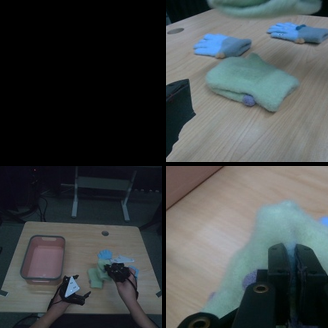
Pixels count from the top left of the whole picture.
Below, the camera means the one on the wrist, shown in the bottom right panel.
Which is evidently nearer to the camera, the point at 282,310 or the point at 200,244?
the point at 282,310

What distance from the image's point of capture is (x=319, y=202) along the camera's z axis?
0.946ft

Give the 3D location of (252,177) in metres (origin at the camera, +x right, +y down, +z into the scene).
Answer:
(0.010, -0.121, 0.329)

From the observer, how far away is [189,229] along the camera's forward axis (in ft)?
0.895

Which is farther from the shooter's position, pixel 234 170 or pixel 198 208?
pixel 234 170

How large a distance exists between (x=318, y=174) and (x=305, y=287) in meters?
0.315

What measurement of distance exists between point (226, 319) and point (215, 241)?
202mm

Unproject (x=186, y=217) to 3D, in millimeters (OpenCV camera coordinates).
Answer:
(-87, -42, 285)

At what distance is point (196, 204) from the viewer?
30.0 centimetres

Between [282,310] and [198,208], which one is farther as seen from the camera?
[198,208]

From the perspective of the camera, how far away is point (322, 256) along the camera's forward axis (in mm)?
124

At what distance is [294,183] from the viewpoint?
1.037 ft

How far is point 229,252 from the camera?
0.813 feet

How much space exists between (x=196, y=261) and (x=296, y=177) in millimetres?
222

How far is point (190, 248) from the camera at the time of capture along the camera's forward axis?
0.255m

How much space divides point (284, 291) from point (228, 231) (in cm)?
20.2

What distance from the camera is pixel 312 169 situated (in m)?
0.336
